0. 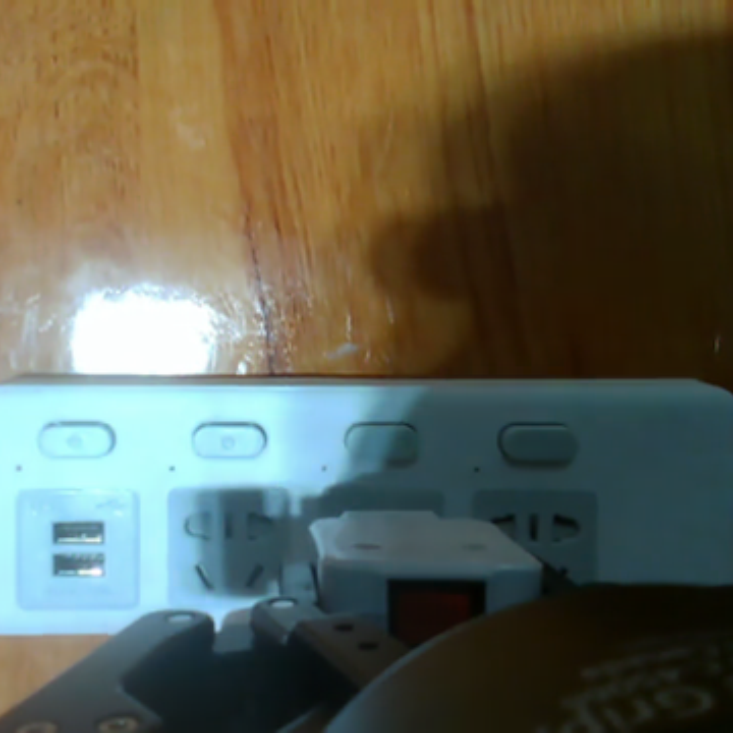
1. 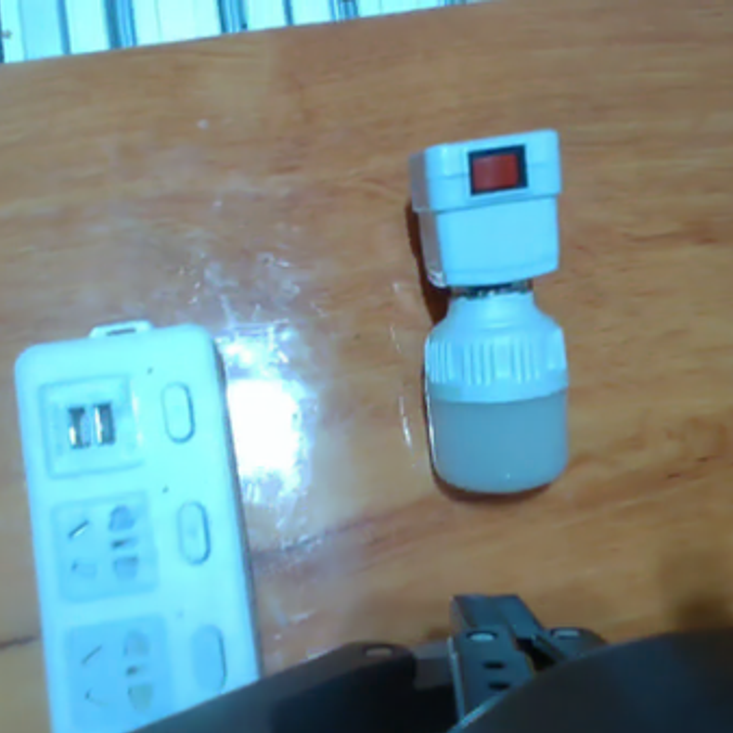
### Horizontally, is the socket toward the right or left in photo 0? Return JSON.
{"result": "left"}

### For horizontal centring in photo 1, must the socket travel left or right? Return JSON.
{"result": "right"}

